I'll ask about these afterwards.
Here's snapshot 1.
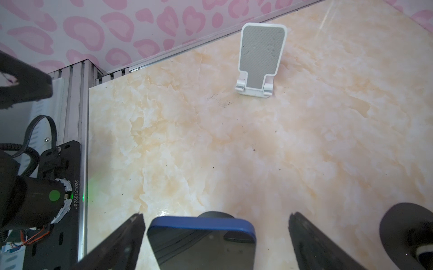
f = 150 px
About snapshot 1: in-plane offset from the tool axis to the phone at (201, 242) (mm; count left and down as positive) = [+8, +14]
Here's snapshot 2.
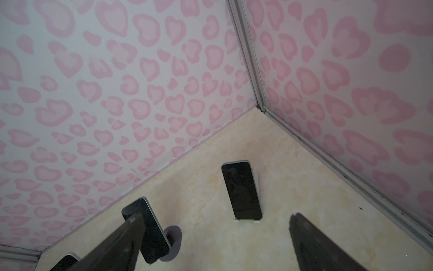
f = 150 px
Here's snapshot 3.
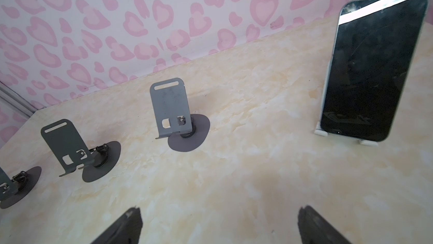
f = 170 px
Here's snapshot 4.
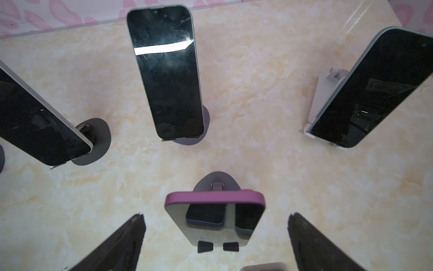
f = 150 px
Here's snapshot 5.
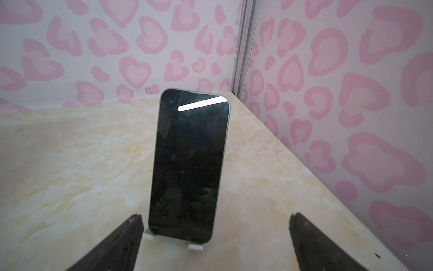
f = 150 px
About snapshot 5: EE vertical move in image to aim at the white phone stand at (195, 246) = down
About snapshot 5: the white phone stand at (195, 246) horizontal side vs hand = left
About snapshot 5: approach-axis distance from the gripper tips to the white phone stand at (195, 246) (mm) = 31
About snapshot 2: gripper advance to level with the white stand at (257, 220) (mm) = 185
